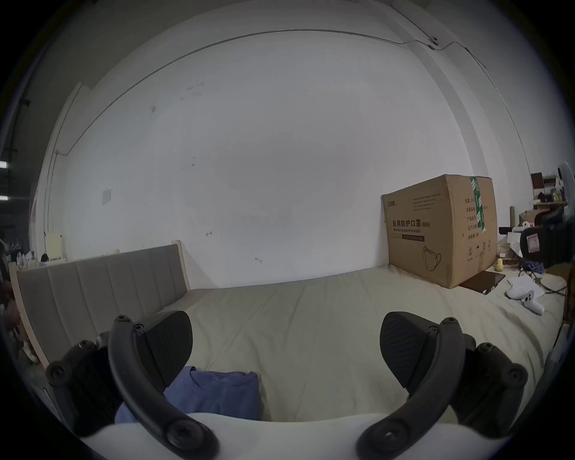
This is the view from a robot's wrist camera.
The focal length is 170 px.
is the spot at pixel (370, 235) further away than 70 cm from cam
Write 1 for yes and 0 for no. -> 1
